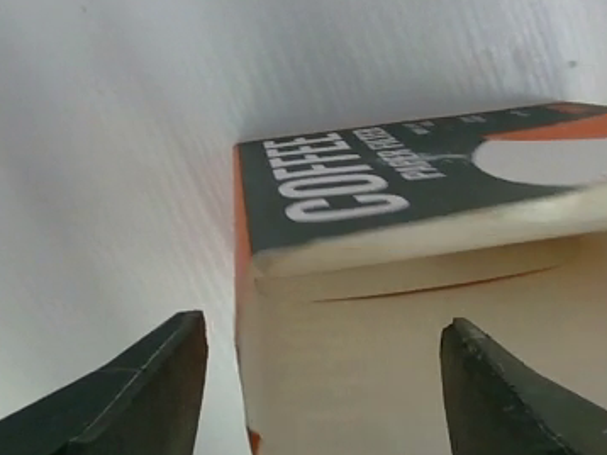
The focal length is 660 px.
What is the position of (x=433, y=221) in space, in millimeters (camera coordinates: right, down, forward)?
(25, -1, 127)

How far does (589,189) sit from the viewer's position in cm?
13.6

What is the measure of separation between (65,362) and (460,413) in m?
0.19

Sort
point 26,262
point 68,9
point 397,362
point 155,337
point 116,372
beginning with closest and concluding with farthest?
point 116,372, point 155,337, point 397,362, point 68,9, point 26,262

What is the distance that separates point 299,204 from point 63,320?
150 millimetres

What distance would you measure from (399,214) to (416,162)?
4.9 centimetres

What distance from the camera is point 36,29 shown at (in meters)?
0.23

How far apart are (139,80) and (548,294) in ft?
0.53

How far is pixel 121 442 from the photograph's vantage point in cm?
9.0

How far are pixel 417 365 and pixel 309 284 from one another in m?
0.06

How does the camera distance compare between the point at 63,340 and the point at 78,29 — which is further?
the point at 63,340

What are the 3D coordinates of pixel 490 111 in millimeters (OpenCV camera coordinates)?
(72, -44, 254)

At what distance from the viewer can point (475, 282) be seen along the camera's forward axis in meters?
0.25

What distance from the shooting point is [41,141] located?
239 mm

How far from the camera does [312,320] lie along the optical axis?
229 mm

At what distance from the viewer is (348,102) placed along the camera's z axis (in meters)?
0.25

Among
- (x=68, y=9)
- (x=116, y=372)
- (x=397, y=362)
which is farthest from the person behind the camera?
(x=68, y=9)

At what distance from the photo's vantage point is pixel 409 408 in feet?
0.57

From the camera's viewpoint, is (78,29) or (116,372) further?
(78,29)

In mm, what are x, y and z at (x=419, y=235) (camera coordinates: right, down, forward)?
(22, 2, 126)

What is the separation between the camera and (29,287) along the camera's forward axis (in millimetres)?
252

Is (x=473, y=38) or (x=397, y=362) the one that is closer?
(x=397, y=362)
